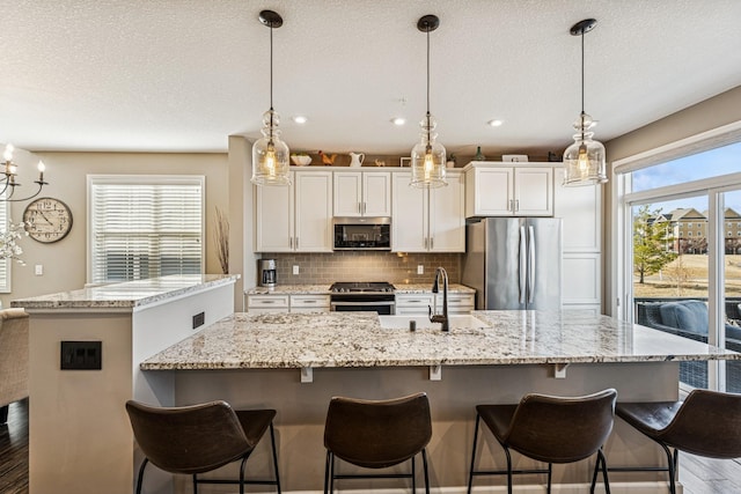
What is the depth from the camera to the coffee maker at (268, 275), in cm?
421.5
